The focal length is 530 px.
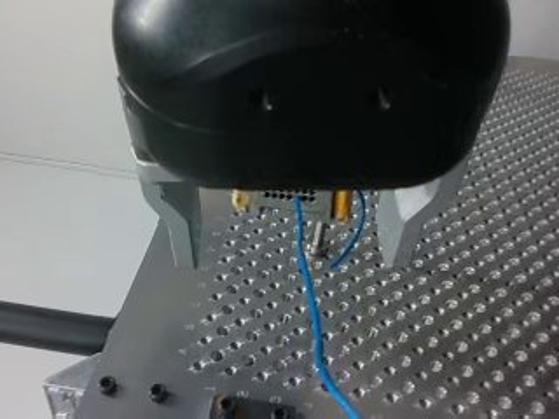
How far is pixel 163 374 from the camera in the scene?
323 millimetres

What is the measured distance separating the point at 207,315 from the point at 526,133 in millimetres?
463

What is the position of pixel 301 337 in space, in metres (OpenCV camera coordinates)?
(0.015, 0.087, 0.359)

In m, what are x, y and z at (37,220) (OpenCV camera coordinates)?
(-0.672, 0.031, 1.445)

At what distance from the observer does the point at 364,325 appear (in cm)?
37.4

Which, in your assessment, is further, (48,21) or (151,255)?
(48,21)

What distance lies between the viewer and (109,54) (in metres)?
1.41

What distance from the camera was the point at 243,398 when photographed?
0.31 metres

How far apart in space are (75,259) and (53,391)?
109.2cm

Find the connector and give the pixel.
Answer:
(285, 194)

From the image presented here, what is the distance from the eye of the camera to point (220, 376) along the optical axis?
1.073 ft

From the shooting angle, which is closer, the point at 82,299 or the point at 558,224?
the point at 558,224

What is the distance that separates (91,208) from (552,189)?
4.152 feet

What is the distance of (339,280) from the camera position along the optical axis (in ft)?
1.34

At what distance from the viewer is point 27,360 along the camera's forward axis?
43.87 inches

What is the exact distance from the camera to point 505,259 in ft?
1.48

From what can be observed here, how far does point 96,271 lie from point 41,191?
0.39 m

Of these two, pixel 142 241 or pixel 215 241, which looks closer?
pixel 215 241
